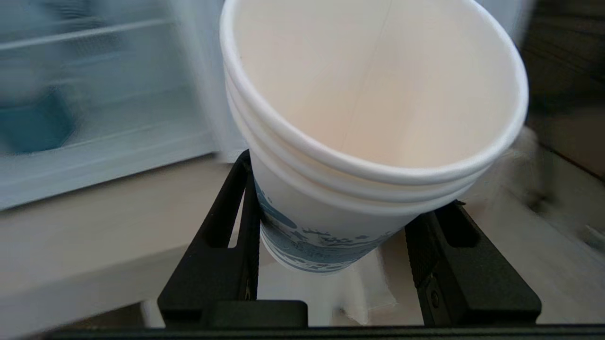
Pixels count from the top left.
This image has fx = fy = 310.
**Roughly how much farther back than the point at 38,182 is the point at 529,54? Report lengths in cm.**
About 97.0 cm.

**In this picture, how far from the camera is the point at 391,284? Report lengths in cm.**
About 83.6 cm.

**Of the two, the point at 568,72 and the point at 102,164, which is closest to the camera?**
The point at 102,164.

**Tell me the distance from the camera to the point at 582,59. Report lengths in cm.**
About 121.8 cm.

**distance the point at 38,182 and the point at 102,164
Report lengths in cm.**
About 8.6 cm.

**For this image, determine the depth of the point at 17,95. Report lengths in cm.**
About 44.3 cm.

